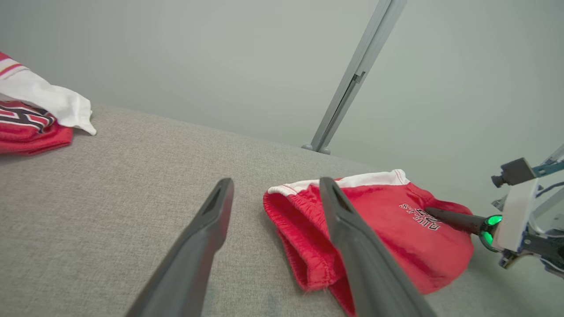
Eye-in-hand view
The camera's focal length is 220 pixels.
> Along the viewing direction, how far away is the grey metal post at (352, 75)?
62.5cm
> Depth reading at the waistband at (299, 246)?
17.6cm
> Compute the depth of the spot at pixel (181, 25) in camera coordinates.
50.1cm
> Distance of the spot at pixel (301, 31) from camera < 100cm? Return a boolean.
true
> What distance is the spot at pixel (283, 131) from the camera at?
70.4cm
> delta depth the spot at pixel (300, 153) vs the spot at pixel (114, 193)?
19.8cm
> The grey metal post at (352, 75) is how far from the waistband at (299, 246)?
59.2cm
